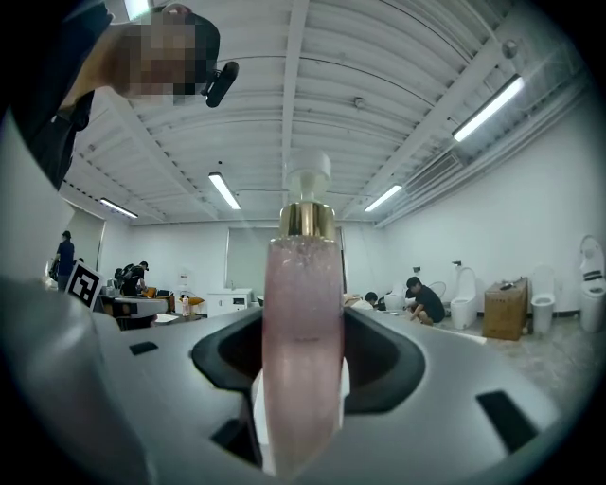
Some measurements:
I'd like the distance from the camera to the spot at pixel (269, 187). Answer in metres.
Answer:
2.78
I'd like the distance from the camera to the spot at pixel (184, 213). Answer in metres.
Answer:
3.49
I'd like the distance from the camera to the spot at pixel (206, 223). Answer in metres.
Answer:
3.81
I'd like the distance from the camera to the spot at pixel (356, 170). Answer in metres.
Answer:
2.37
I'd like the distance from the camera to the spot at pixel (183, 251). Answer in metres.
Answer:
3.47
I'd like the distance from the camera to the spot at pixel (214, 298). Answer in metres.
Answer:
2.91
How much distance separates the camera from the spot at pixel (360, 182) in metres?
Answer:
2.71
